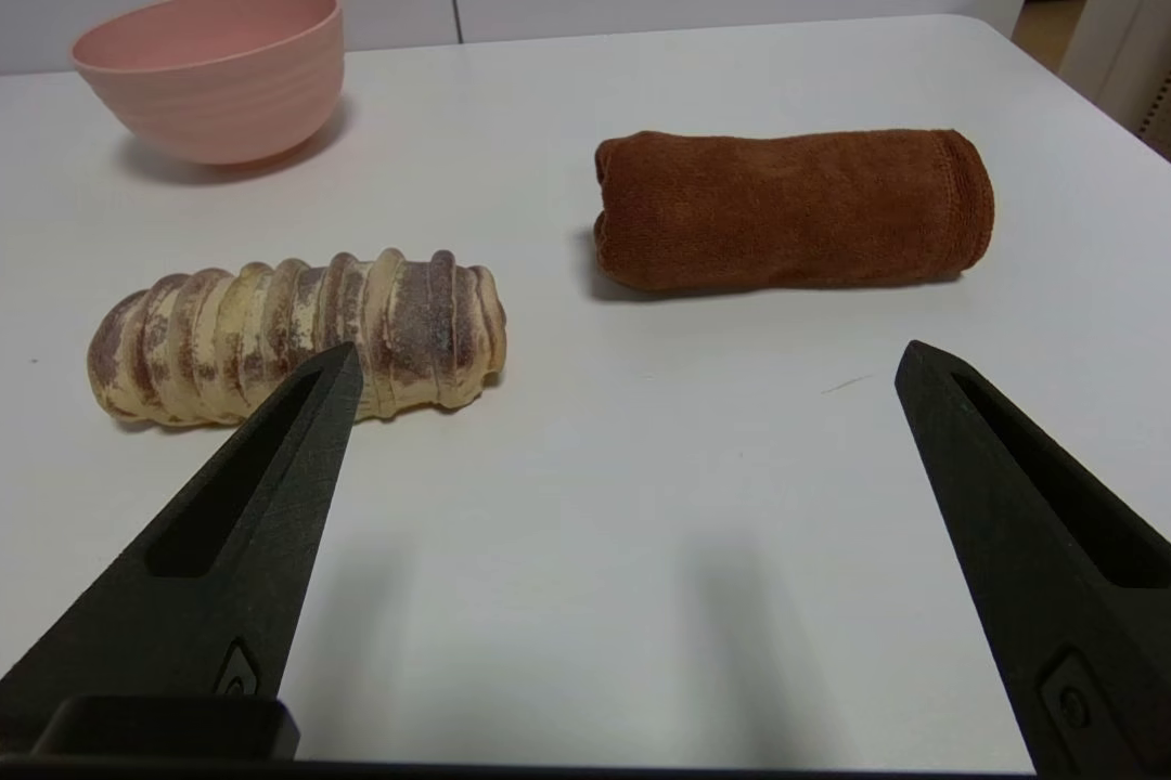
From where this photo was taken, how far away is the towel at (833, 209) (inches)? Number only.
10.7
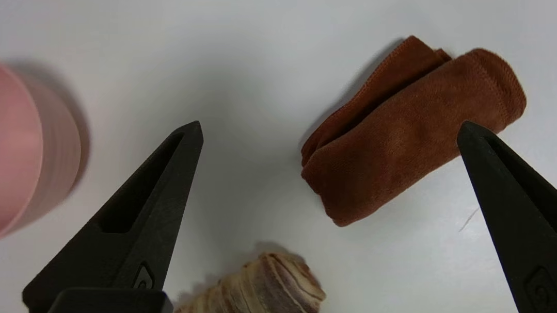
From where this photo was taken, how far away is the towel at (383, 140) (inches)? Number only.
8.8
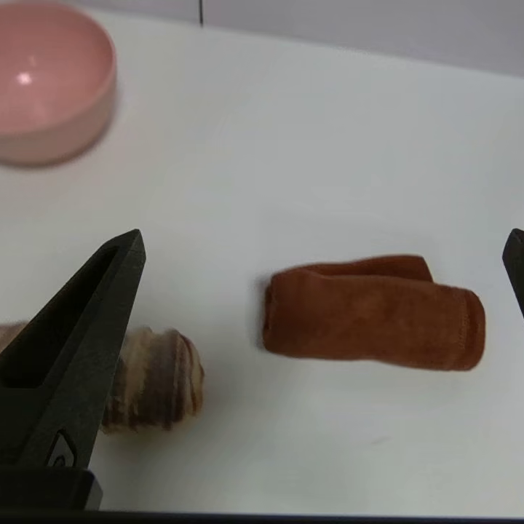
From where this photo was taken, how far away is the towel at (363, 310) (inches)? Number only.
12.6
